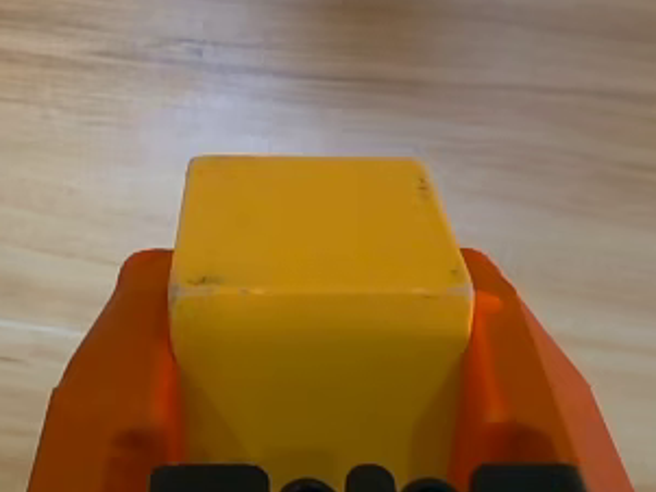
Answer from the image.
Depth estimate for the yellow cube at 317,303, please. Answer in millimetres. 112
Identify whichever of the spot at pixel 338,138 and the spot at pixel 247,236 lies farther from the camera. spot at pixel 338,138
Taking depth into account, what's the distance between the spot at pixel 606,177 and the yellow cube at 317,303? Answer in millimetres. 174
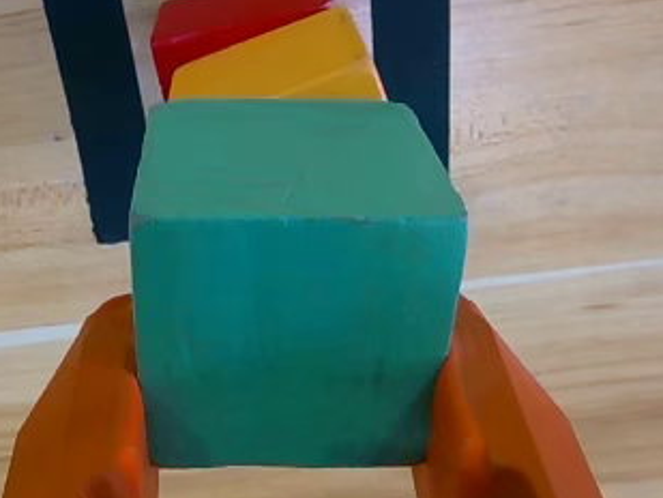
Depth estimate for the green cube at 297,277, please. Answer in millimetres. 101
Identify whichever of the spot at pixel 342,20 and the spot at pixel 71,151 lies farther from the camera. spot at pixel 71,151
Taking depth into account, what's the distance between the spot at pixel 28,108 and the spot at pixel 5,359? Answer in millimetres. 85
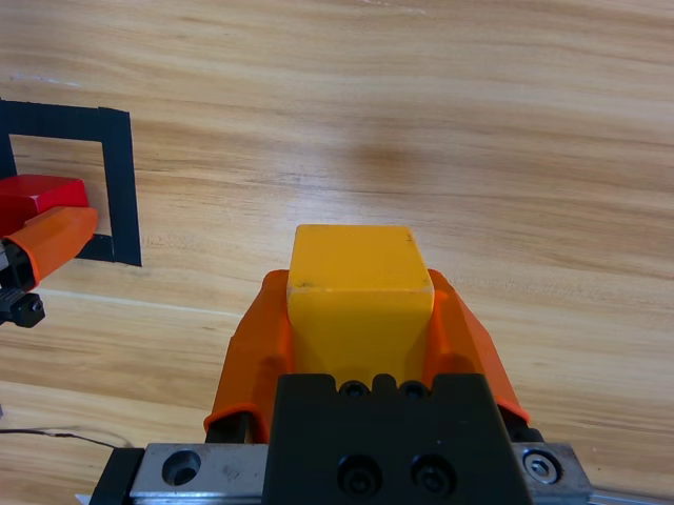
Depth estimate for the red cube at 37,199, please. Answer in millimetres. 223
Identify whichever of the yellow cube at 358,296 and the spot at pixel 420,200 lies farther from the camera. spot at pixel 420,200
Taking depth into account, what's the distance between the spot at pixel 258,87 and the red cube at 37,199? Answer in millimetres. 137
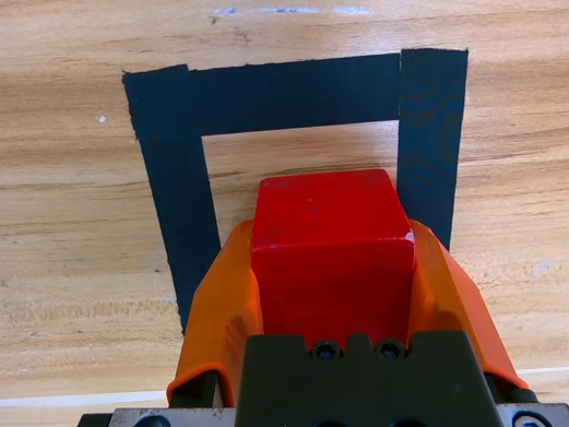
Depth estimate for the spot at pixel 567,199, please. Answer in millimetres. 142
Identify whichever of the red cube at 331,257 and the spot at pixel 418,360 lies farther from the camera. red cube at 331,257
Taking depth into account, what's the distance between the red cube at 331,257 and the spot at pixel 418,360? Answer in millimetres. 37
